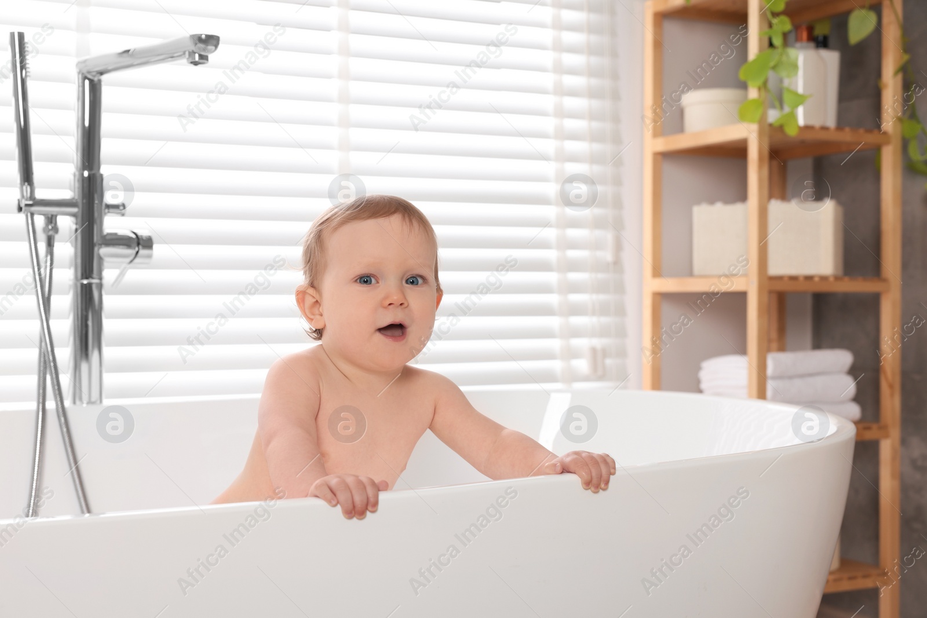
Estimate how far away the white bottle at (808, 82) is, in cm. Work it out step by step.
Endpoints: (809, 24), (804, 126)
Physical size ≈ 19.8 cm
Size in pixels = √((809 − 804)² + (126 − 24)²) = 102 px
Focal length ≈ 850 px
Depth = focal length × physical size / size in pixels = 850 × 19.8 / 102 = 165.0 cm
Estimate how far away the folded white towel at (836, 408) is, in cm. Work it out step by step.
Endpoints: (809, 404), (857, 421)
Physical size ≈ 10.0 cm
Size in pixels = √((857 − 809)² + (421 − 404)²) = 51 px
Depth = focal length × physical size / size in pixels = 850 × 10.0 / 51 = 166.7 cm
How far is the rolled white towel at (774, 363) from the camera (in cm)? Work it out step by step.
Endpoints: (701, 368), (853, 360)
Physical size ≈ 29.7 cm
Size in pixels = √((853 − 701)² + (368 − 360)²) = 152 px
Depth = focal length × physical size / size in pixels = 850 × 29.7 / 152 = 166.1 cm
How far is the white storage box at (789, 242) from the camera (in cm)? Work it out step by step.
Endpoints: (692, 237), (843, 237)
Physical size ≈ 29.1 cm
Size in pixels = 843 − 692 = 151 px
Depth = focal length × physical size / size in pixels = 850 × 29.1 / 151 = 163.8 cm
